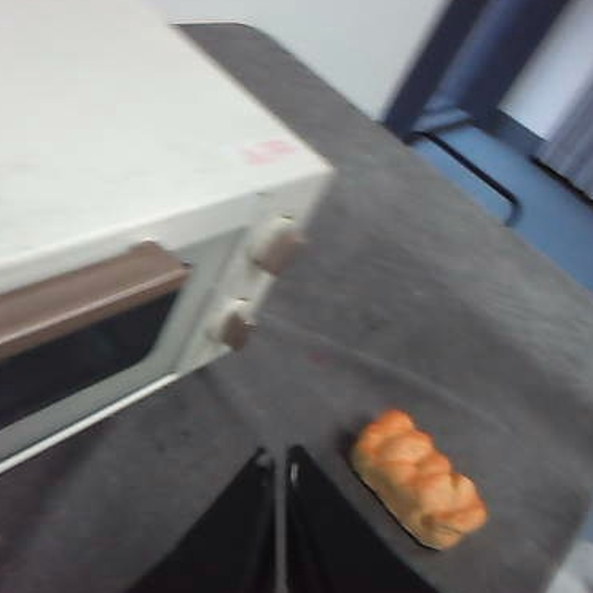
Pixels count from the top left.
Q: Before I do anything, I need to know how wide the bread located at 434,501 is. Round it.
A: That'd be about 6 cm.
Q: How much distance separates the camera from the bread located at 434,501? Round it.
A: Approximately 51 cm.
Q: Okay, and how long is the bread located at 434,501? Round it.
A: close to 10 cm
